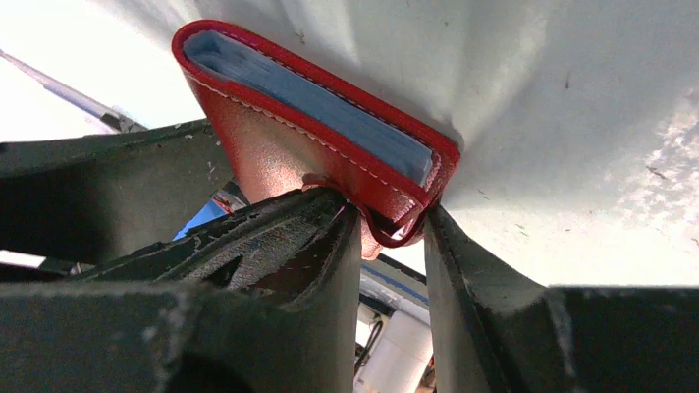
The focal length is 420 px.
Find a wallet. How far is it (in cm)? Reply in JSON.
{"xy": [312, 133], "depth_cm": 10.5}
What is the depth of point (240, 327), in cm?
4.0
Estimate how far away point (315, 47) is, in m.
0.099
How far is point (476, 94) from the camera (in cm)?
8.2
